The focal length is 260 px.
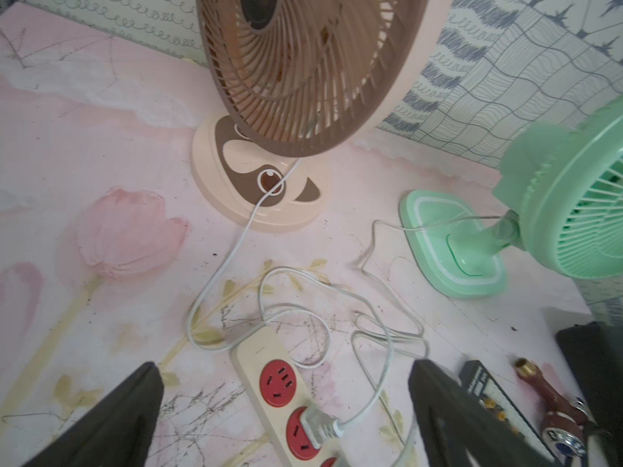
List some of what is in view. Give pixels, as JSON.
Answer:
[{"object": "thin white cords", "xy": [225, 259]}]

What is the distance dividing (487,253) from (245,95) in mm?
426

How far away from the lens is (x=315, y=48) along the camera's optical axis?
186mm

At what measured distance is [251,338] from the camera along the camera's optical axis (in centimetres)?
25.9

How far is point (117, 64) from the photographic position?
375 millimetres

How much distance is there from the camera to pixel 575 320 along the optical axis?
1.856 feet

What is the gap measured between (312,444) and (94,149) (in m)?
0.391

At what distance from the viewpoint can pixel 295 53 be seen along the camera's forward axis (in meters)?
0.196

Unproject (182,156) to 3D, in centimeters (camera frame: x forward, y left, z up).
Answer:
(35.2, 18.3, 10.3)

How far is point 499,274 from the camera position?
497mm

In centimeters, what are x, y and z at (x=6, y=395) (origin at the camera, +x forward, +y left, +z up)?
(18.5, 24.0, -11.9)

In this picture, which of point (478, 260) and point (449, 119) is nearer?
point (478, 260)

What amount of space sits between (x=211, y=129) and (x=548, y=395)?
60.3 cm

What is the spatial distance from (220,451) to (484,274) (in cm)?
46.2

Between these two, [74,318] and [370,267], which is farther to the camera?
[370,267]

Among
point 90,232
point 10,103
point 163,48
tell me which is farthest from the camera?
point 163,48

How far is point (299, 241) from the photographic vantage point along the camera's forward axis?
14.68 inches

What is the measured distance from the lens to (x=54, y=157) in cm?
27.6
